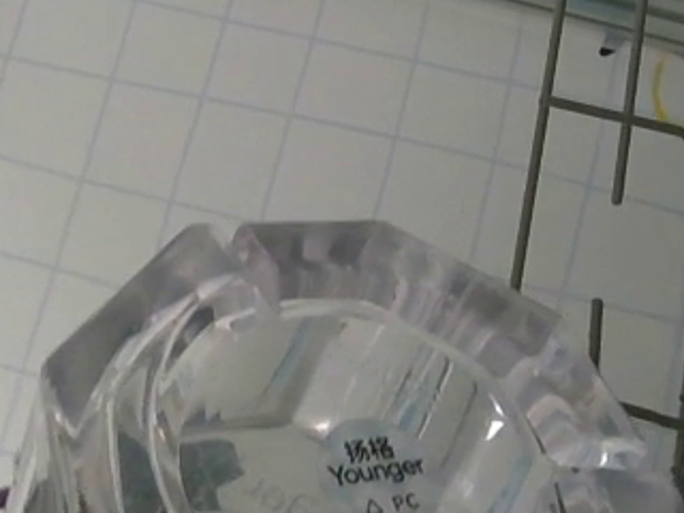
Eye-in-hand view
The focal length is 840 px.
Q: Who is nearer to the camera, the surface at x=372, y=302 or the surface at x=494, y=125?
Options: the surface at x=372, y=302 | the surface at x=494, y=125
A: the surface at x=372, y=302
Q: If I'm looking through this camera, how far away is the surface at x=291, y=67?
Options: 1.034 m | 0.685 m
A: 0.685 m
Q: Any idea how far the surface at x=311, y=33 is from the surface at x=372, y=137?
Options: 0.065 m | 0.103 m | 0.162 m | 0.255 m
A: 0.103 m
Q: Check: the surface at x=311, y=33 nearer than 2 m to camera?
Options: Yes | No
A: Yes
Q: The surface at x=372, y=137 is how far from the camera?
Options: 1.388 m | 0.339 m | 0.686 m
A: 0.686 m
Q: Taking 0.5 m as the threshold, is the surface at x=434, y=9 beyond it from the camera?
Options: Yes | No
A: Yes
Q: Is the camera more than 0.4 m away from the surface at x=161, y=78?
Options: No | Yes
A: Yes
